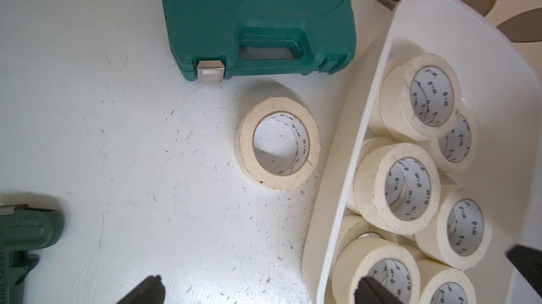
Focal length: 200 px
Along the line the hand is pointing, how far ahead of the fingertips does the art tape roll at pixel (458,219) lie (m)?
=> For the fingertips to be even with the art tape roll at pixel (458,219), the arm must advance 0.207 meters.
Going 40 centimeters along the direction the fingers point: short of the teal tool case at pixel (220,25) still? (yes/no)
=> no
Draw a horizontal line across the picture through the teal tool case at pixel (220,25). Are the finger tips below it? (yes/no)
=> Yes.
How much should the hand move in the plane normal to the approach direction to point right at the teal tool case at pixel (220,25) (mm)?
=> To center the teal tool case at pixel (220,25) on the tool axis, the gripper moves 45 millimeters left and 124 millimeters up.
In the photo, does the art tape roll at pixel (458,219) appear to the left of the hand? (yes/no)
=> no
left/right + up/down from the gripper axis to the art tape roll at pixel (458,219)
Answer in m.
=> Aligning the claw with the art tape roll at pixel (458,219) in gripper coordinates takes 0.333 meters right and 0.131 meters down.
